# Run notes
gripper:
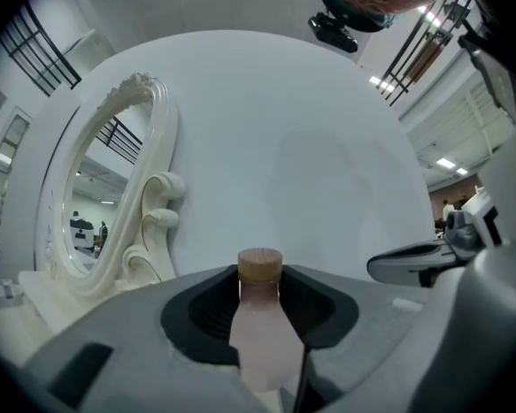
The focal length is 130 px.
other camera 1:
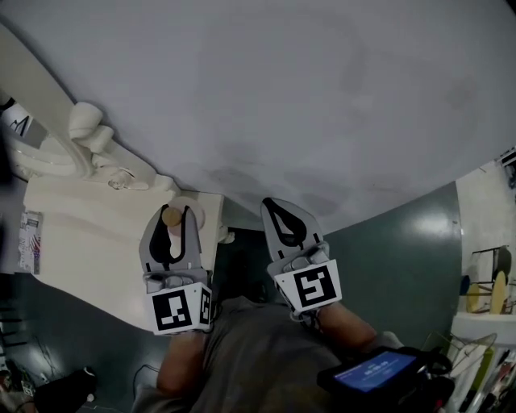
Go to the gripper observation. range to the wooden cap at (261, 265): 3 inches.
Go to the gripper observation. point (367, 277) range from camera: 8 inches.
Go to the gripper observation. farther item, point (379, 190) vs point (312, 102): Point (312, 102).
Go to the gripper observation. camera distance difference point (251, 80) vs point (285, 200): 3 inches.
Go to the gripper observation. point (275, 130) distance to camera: 11 inches.
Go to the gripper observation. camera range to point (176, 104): 11 inches.
